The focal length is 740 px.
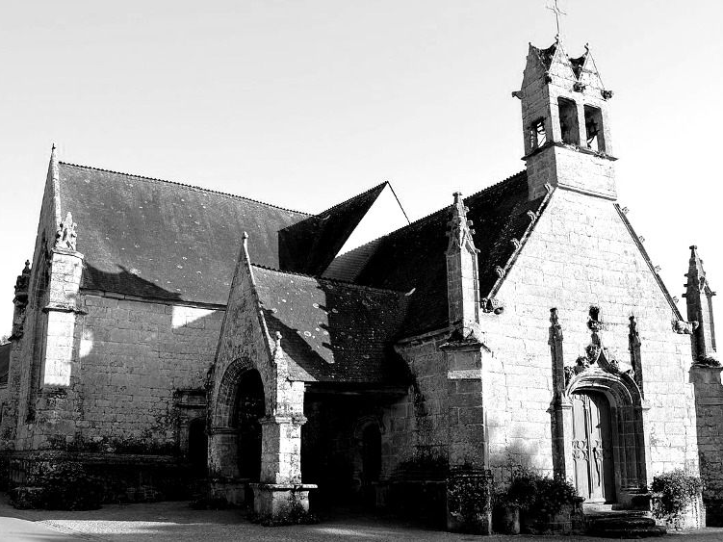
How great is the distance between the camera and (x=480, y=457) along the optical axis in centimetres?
1500

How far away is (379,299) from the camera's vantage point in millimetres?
19935

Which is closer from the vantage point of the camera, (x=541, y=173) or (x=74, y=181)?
(x=541, y=173)

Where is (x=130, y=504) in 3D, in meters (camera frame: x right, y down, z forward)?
(-6.39, 6.47, 20.48)

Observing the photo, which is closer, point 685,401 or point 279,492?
point 279,492

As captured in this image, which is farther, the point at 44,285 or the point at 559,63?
the point at 44,285

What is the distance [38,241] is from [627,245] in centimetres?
2057

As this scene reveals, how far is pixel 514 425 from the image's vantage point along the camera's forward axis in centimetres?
1600

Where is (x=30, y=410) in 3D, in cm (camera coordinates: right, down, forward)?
(-1017, 429, 2276)

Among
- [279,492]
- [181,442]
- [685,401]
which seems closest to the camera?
[279,492]

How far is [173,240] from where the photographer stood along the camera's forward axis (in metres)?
25.8

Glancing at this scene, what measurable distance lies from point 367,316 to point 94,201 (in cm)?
1176

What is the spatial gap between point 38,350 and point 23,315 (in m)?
4.40

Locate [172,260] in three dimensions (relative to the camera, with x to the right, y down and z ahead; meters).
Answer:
(-6.35, -0.36, 24.94)

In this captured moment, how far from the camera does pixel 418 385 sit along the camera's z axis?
1770 centimetres

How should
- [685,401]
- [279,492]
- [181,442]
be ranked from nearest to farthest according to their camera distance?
[279,492] < [685,401] < [181,442]

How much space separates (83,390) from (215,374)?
16.8 feet

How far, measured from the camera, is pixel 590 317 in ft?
58.1

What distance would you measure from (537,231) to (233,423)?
8970 mm

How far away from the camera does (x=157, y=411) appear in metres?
22.9

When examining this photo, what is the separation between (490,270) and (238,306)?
247 inches

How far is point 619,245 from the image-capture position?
18.9m

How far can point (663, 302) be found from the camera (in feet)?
62.7
